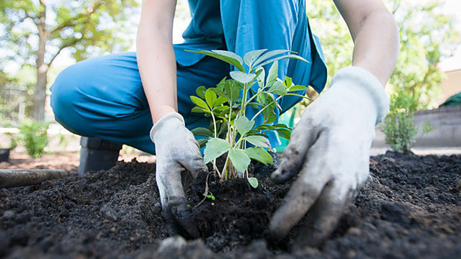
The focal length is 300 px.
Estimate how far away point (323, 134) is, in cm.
31.9
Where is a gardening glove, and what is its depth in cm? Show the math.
Pixel: (328, 155)
Edges: (294, 244), (364, 70)
Apparent size = √((364 - 294)² + (244 - 70)²) = 188 px
Physical size ≈ 19.5 cm
Depth = focal length · physical size / apparent size = 300 · 19.5 / 188 = 31.1 cm
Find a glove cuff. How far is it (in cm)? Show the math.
Pixel: (366, 86)
Edges: (343, 67), (388, 108)
Apparent size = √((388 - 343)² + (108 - 67)²) = 61 px
Physical size ≈ 7.0 cm
Depth = focal length · physical size / apparent size = 300 · 7.0 / 61 = 34.4 cm
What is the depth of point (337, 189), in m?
0.292
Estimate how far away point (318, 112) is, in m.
0.330
